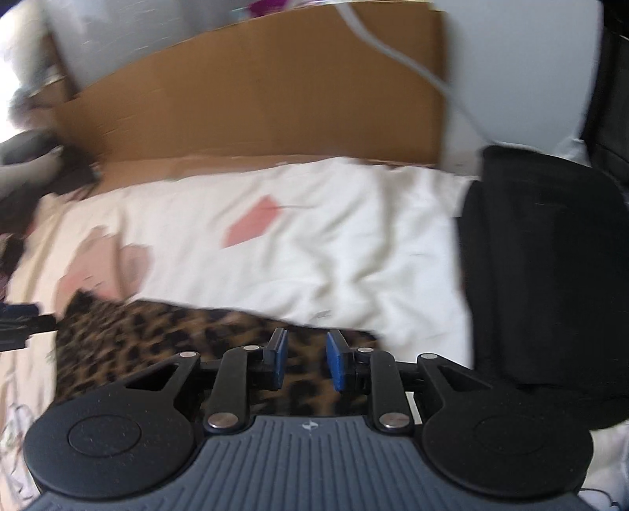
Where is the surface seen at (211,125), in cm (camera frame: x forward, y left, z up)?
(43.1, 16.8, 23.4)

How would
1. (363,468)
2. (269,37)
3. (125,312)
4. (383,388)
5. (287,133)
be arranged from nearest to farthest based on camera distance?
1. (363,468)
2. (383,388)
3. (125,312)
4. (269,37)
5. (287,133)

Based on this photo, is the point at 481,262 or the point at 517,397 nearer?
the point at 517,397

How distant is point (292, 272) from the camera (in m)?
0.275

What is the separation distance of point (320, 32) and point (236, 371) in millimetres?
344

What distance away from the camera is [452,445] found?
0.148 ft

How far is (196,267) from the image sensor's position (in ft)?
0.989

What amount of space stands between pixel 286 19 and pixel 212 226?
10.58 inches

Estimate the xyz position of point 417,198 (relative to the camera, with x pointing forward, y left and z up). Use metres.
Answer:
(0.297, -0.113, 0.072)

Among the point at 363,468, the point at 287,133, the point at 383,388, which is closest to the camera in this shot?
the point at 363,468

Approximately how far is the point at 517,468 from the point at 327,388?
0.162 metres

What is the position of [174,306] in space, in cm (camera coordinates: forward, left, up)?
(23.0, 11.6, -3.4)

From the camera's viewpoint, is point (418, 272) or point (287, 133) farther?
point (287, 133)

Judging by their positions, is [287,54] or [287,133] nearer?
[287,54]

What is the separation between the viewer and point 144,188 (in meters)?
0.427

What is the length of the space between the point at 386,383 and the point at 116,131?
28.77 inches

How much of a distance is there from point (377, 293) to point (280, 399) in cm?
12.0

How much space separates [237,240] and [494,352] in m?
0.270

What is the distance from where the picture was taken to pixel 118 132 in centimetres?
51.7

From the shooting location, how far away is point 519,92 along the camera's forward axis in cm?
23.1

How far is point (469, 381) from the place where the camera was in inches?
2.77

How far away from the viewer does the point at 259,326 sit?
0.212 metres

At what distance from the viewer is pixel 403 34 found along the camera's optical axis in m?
0.223
